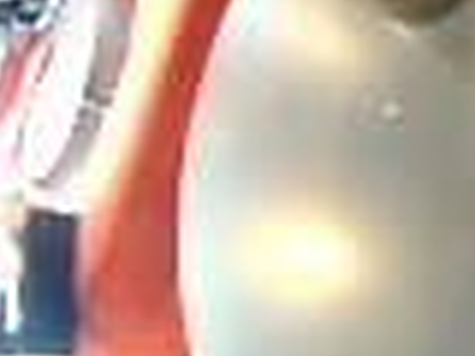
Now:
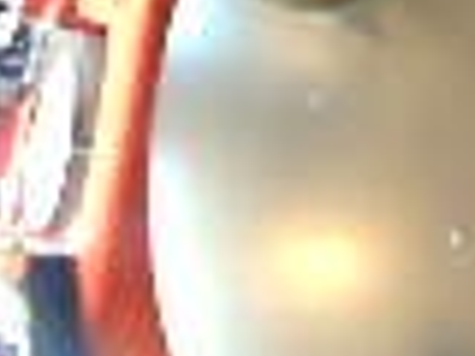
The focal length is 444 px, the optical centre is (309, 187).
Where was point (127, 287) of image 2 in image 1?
[124, 253]
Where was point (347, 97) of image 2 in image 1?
[416, 116]
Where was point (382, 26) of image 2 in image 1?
[465, 52]
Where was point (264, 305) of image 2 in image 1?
[296, 302]
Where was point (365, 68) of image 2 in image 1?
[440, 90]
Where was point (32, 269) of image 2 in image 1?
[31, 221]
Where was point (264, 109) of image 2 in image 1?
[323, 110]
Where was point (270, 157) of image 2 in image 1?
[323, 158]
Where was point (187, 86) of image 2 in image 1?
[248, 72]
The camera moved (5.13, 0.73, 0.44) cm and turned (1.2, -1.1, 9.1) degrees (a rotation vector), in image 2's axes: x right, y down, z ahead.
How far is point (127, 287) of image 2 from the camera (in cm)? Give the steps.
In image 1: (124, 253)
Lens distortion: too large to triangulate
Depth ≈ 98.6 cm
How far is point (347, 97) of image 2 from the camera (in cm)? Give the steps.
In image 1: (416, 116)
Lens distortion: small
With the camera's turn undone = (416, 116) rotated by (-1.2, 1.1, -9.1) degrees = (413, 108)
Shift in x = 413 - 347 = 66 px
Pixels from centre = 413 - 309 = 104 px
Depth = (focal length * move right - pixels from centre * move ahead) / shift = (444 * 5.13 - 104 * 0.44) / 66 = (2277.72 - 45.76) / 66 = 2231.96 / 66 = 33.8 cm
